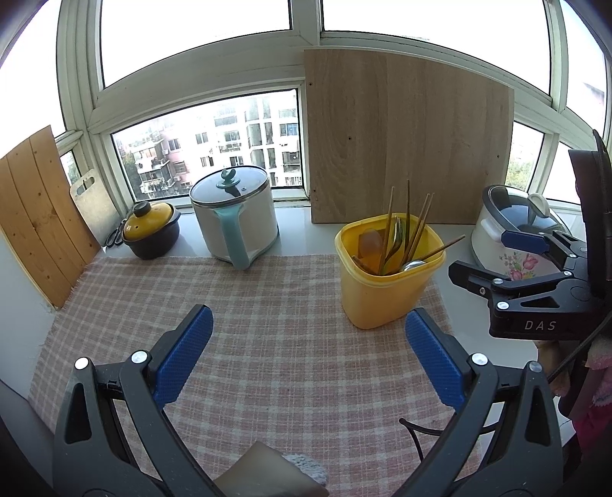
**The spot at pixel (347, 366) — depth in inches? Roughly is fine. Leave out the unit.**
12

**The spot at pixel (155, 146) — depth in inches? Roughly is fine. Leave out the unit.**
23

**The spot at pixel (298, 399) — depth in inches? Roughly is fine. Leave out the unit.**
11

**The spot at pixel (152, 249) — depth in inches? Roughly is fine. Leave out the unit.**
19

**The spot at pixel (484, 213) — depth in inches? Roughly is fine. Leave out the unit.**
15

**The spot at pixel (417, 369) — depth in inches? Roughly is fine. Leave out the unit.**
11

